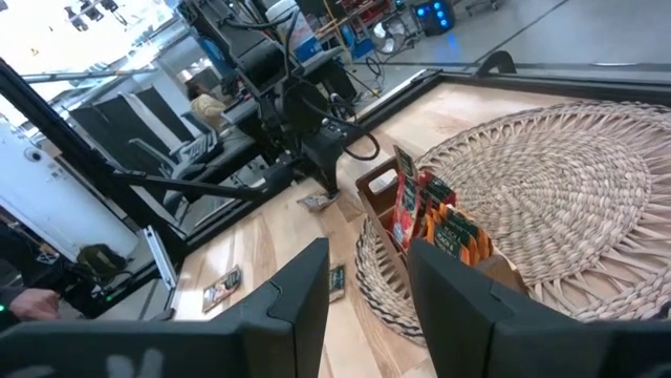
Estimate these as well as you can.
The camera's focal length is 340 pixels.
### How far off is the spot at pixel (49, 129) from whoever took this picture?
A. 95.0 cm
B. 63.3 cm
B. 63.3 cm

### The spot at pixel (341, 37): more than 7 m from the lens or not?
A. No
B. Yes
A. No

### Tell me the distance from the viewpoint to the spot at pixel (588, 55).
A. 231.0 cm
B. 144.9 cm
A. 231.0 cm

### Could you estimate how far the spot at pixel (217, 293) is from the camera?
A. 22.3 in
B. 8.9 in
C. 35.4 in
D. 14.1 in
A. 22.3 in

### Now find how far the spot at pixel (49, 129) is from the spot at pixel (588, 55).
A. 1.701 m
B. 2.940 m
B. 2.940 m

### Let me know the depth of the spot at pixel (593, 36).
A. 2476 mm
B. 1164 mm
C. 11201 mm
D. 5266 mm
A. 2476 mm

